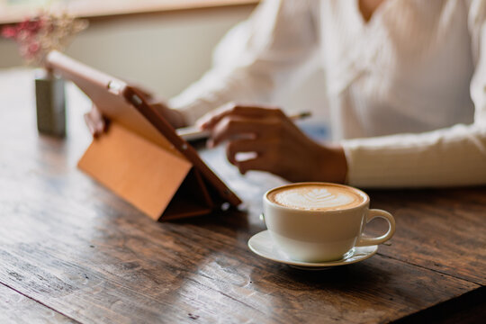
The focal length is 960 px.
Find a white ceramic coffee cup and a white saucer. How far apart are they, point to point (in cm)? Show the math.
White ceramic coffee cup: at (322, 228), depth: about 88.3 cm
White saucer: at (280, 256), depth: about 91.8 cm
Difference in the image plane: about 4.8 cm
Depth difference = 91.8 - 88.3 = 3.5 cm
Straight-line distance = sqrt(difference in the image plane^2 + depth difference^2) = sqrt(4.8^2 + 3.5^2) = 5.9 cm
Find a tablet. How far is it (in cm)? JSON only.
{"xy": [136, 116], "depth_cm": 106.7}
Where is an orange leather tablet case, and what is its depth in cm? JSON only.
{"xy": [142, 150], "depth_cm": 112.9}
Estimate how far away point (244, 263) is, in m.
0.94
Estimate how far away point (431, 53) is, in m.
1.42
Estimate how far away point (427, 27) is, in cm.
141.6
